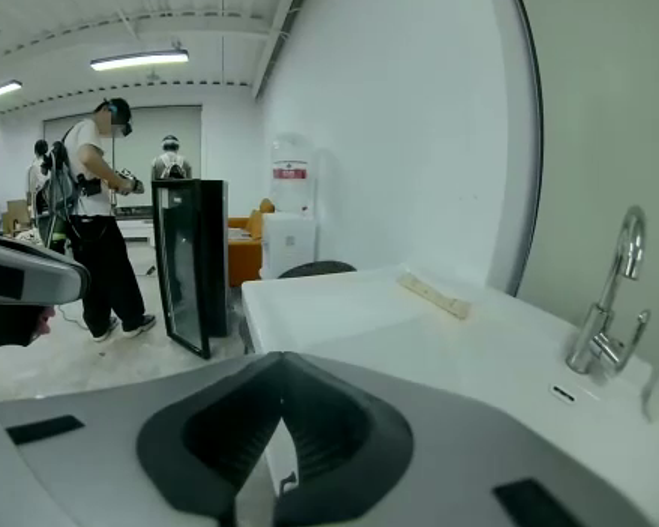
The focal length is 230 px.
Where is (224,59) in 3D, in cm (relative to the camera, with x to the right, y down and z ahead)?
(-126.3, -263.5, 203.2)

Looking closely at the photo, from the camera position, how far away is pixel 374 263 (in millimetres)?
906

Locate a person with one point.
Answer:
(105, 216)

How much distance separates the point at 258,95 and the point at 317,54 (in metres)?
2.49

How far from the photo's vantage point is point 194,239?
36.77 inches

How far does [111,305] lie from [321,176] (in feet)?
5.10

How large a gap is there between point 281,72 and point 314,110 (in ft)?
4.02

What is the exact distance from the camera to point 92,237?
31.63 inches

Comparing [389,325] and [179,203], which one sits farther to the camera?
[179,203]

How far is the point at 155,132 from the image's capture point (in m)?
2.58

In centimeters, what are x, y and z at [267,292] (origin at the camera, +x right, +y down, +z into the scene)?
(-12.8, 6.2, 46.7)

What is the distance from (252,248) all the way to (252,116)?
273.5 centimetres

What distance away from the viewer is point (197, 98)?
2.63 meters

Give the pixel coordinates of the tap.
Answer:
(605, 305)

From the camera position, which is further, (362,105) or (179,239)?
(179,239)

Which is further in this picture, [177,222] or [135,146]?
[135,146]

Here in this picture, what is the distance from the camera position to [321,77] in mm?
1110

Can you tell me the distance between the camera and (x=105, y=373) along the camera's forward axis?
0.84 metres

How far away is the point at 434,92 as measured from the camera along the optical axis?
0.52 metres
